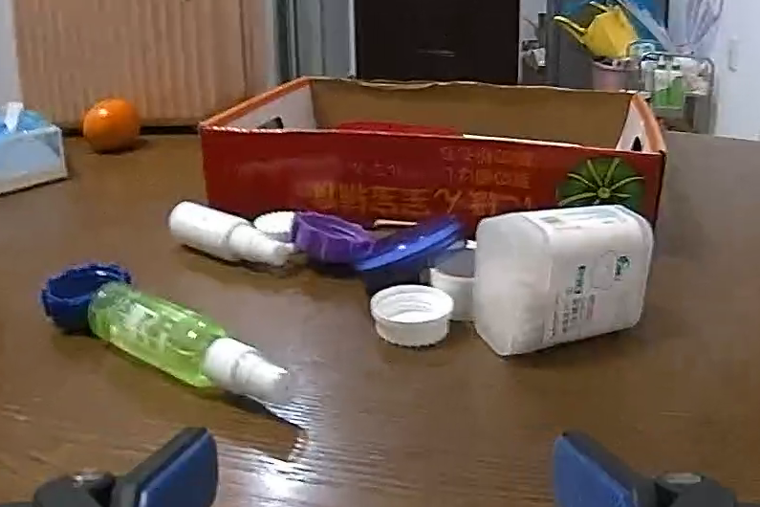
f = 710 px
If the white jar gets towed away from the middle of the image, which side goes last, right or left?

left

If the image were flipped vertically, which would be further left, the white jar or the green spray bottle located at (166,335)?

the green spray bottle

If the gripper drifted off the white cap located at (410,316) and ended up over the green spray bottle located at (166,335), which way did it drift, left or right?

left

